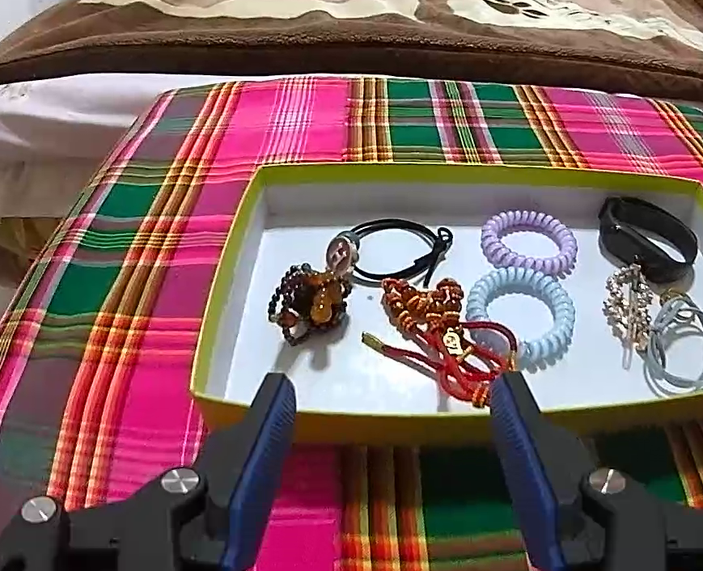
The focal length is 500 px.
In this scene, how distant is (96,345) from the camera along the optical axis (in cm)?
22.6

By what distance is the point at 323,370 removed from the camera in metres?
0.22

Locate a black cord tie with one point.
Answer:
[391, 247]

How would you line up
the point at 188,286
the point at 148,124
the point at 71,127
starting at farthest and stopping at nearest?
1. the point at 71,127
2. the point at 148,124
3. the point at 188,286

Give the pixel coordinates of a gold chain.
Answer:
[629,303]

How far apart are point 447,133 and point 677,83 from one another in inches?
15.11

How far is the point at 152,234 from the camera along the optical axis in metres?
0.28

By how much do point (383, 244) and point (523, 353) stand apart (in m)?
0.10

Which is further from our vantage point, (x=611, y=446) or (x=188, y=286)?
(x=188, y=286)

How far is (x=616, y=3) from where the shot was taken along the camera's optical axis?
0.94 meters

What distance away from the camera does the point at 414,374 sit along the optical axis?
0.698 feet

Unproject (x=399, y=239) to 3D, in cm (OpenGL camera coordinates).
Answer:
(2.6, 2.5, -27.1)

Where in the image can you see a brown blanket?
(399, 24)

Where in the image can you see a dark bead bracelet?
(310, 303)

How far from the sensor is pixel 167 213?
0.30 meters

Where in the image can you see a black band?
[647, 238]

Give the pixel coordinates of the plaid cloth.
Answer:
[399,550]

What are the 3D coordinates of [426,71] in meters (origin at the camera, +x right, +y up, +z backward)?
(0.083, 0.241, -0.521)

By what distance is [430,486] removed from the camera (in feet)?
0.59

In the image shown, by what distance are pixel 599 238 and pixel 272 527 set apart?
234 millimetres

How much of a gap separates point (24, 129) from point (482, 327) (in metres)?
0.58

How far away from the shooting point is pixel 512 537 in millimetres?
164

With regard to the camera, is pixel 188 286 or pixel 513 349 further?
pixel 188 286
